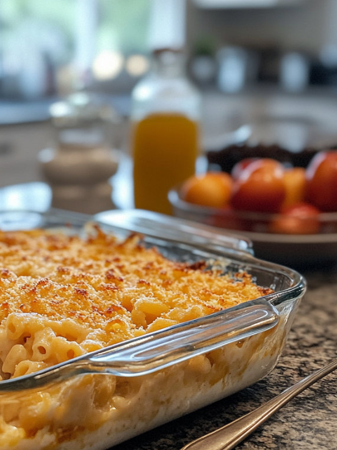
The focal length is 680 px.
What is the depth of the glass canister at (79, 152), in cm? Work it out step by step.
Edge pixels: (81, 91), (81, 212)
Real size: about 26.5 cm
Size in pixels = 212 - 91 = 121 px
Depth = focal length * real size / size in pixels = 680 * 26.5 / 121 = 148.9 cm
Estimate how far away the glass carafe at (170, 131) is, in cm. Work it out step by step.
Edge pixels: (165, 48), (165, 213)
Real size: about 34.2 cm
Size in pixels = 213 - 48 = 165 px
Depth = focal length * real size / size in pixels = 680 * 34.2 / 165 = 140.9 cm
